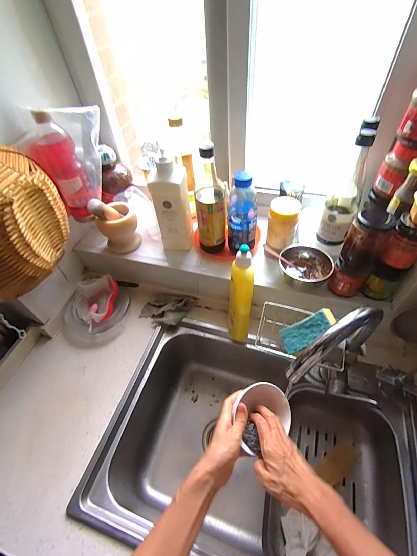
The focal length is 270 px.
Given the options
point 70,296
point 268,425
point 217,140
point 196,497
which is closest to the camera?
point 196,497

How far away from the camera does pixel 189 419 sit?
79.1 cm

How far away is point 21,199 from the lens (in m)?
0.51

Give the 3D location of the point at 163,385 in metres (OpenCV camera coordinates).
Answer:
(-0.128, 0.308, 0.774)

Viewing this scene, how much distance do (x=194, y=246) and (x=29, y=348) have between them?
51.5 centimetres

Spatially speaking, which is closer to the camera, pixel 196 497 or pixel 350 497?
pixel 196 497

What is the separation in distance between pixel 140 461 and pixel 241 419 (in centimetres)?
40.9

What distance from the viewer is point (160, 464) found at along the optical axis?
2.399ft

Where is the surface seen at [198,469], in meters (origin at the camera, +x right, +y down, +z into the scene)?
(-0.015, 0.281, 0.396)

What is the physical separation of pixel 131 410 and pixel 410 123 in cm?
79.5

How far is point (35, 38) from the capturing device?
607mm

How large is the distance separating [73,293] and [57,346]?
0.495 ft

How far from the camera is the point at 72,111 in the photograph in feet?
1.91

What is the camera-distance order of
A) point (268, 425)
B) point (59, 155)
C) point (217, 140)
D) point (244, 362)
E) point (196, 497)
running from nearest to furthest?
point (196, 497), point (268, 425), point (59, 155), point (217, 140), point (244, 362)

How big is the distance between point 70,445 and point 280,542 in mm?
460

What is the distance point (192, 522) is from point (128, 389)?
32.1cm

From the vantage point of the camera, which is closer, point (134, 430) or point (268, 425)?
point (268, 425)

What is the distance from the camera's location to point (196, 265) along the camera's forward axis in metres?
0.70

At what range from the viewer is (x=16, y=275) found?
21.51 inches

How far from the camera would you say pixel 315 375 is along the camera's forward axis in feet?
2.05

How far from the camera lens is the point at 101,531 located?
0.48 m

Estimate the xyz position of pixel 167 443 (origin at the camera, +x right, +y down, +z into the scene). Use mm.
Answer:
(-116, 465, 758)

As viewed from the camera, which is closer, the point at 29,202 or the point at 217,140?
the point at 29,202
